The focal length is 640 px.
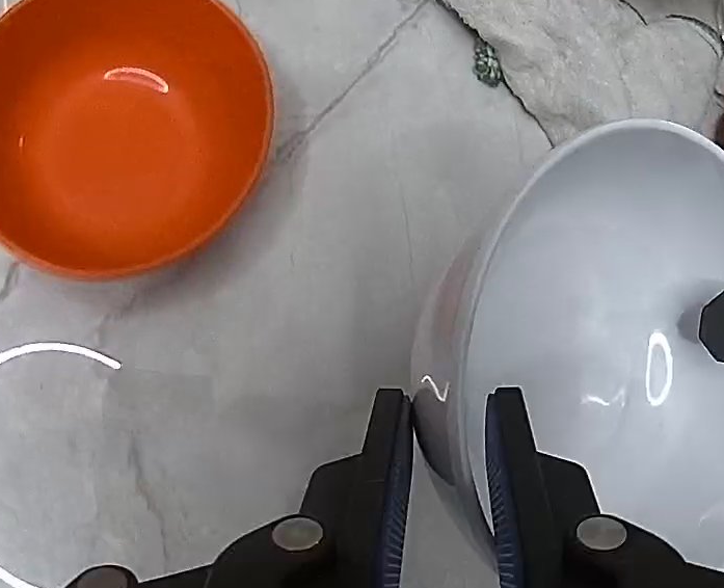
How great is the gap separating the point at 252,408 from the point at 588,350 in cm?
13.6

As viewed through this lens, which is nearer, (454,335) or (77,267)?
(454,335)

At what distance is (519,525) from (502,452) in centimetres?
1.6

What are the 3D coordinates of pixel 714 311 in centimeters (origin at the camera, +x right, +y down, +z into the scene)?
(8.0, 0.5, 13.2)

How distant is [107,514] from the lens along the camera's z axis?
219mm

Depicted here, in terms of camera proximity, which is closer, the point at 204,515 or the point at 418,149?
the point at 204,515

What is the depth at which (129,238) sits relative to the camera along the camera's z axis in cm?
23.1

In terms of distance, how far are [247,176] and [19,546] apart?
0.537 ft

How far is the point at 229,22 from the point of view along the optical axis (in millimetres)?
215

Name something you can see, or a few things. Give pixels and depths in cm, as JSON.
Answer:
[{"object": "orange bowl", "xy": [112, 123], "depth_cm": 23.4}, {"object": "white bowl", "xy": [604, 330], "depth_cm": 15.3}]

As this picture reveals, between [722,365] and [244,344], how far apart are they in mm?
170

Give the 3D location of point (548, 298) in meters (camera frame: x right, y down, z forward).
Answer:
(0.045, 0.001, 0.151)

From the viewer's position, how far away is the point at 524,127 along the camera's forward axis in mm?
303

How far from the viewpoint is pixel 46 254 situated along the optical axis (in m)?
0.194

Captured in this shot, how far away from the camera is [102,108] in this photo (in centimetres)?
23.2

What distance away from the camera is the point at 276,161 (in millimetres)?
262

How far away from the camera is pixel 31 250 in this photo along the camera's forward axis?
18.6 cm

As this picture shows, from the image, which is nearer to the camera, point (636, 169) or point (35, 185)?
point (636, 169)
